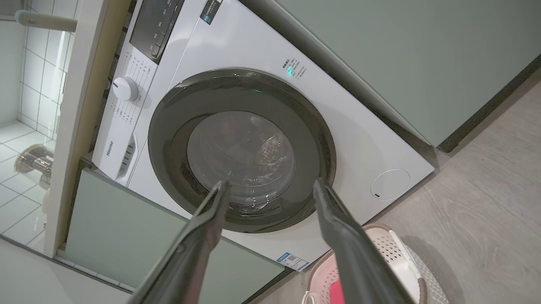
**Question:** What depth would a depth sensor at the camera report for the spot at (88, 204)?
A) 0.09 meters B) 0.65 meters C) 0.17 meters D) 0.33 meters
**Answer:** B) 0.65 meters

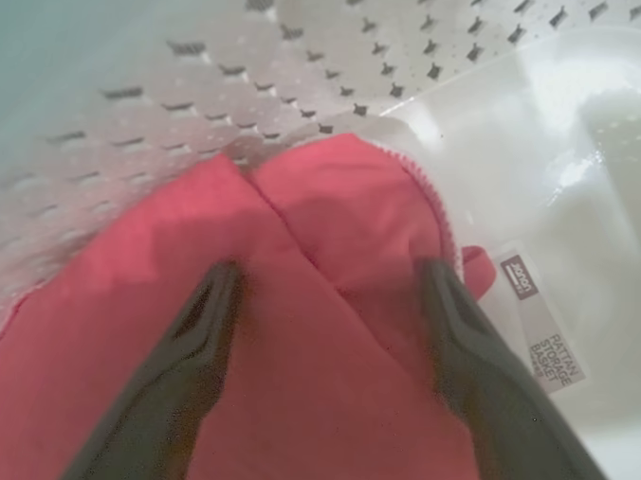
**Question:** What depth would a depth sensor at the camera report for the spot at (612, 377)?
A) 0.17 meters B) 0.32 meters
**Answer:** A) 0.17 meters

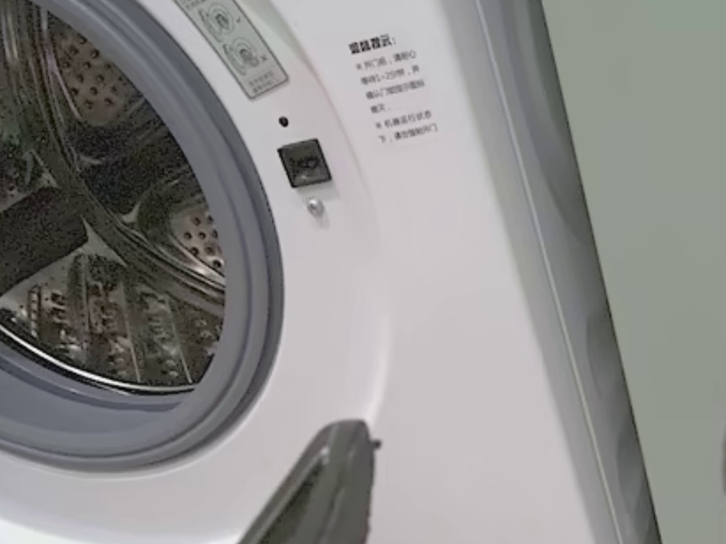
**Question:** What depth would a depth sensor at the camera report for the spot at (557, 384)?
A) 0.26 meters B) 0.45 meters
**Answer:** B) 0.45 meters

